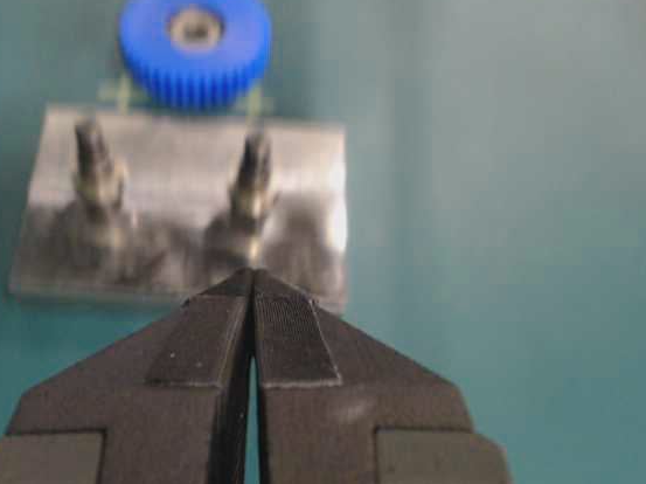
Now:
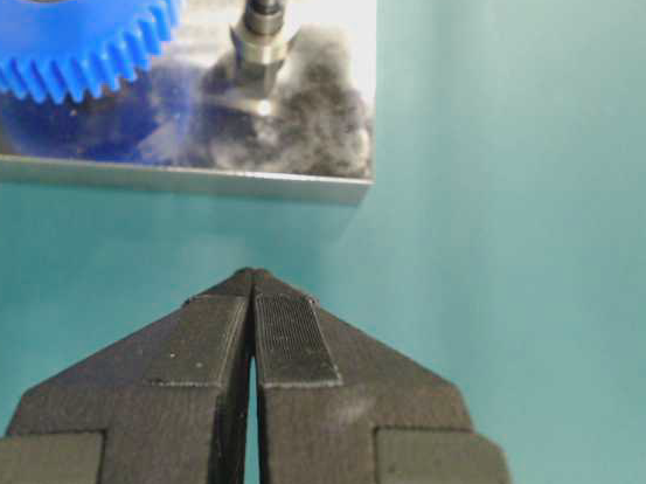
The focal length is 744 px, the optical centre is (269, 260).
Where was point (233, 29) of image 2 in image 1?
[229, 187]
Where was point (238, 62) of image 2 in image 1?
[233, 214]
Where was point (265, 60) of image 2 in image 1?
[256, 213]
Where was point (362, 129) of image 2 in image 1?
[335, 270]
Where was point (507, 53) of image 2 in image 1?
[455, 214]
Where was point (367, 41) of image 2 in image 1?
[339, 202]
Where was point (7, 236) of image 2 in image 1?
[32, 353]
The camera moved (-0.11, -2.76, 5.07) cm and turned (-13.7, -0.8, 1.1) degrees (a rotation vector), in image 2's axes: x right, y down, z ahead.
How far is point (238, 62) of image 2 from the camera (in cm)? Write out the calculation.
Same point in image 1: (233, 214)
Lens distortion: small
With the camera's turn undone = (233, 214) rotated by (13.7, 0.8, -1.1) degrees = (239, 30)
Shift in y = 30 - 62 = -32 px
Pixels from centre = 30 - 260 = -230 px
Depth = (focal length * move down - pixels from centre * move ahead) / shift = (744 * (-2.76) - (-230) * 5.07) / (-32) = (-2053.44 - (-1166.1)) / (-32) = -887.34 / (-32) = 27.7 cm
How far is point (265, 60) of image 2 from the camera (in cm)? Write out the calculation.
Same point in image 1: (256, 213)
Lens distortion: small
With the camera's turn undone = (256, 213) rotated by (13.7, 0.8, -1.1) degrees = (263, 28)
Shift in y = 28 - 60 = -32 px
Pixels from centre = 28 - 260 = -232 px
Depth = (focal length * move down - pixels from centre * move ahead) / shift = (744 * (-2.76) - (-232) * 5.07) / (-32) = (-2053.44 - (-1176.24)) / (-32) = -877.2 / (-32) = 27.4 cm
